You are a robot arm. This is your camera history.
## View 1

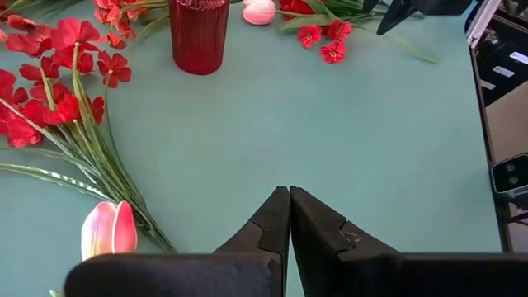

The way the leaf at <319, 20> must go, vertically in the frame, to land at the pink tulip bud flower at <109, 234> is down.
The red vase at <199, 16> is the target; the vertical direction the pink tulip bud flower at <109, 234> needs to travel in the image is up.
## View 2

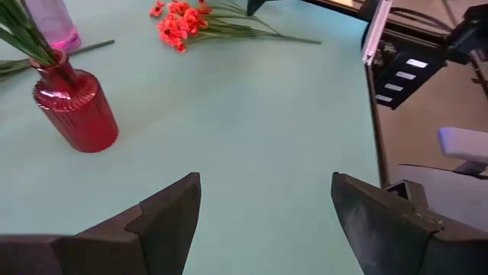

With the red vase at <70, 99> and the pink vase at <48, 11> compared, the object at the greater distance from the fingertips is the pink vase.
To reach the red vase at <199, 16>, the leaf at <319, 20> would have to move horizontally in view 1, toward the left.
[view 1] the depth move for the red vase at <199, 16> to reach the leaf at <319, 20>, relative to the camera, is farther
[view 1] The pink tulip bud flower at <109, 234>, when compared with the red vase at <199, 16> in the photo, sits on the left.
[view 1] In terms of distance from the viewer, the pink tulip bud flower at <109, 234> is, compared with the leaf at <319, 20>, closer.
